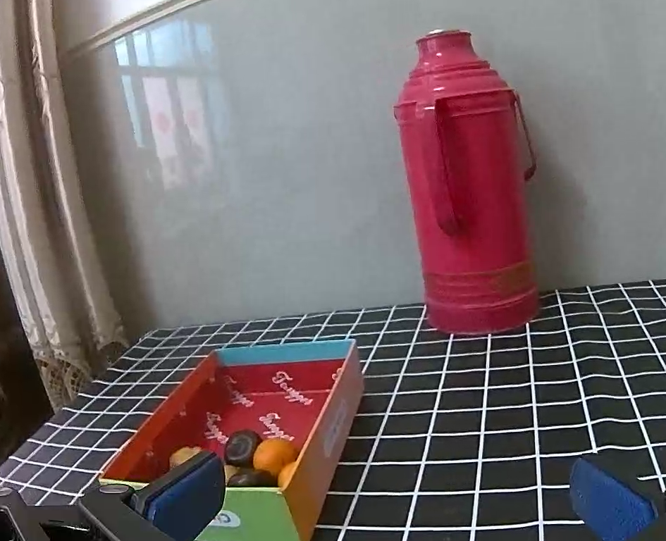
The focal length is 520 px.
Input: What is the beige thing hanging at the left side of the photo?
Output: A curtain
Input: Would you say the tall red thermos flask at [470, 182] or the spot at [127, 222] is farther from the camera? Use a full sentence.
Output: Out of the tall red thermos flask at [470, 182] and the spot at [127, 222], the one further from the camera is the spot at [127, 222].
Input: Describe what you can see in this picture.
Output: A tall pinkish-red flask and an open colourful box holding a few round orange and dark items sit on a black and white checked surface, with a curtain to the left and gripper fingers at the bottom.
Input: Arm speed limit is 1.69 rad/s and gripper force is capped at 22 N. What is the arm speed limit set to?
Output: The arm speed limit is 1.69 rad/s.
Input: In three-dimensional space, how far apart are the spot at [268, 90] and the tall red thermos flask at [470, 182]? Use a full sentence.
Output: A string stretched from the spot at [268, 90] to the tall red thermos flask at [470, 182] would measure 35.8cm.
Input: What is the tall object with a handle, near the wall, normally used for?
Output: It is used to keep water or other drinks hot.
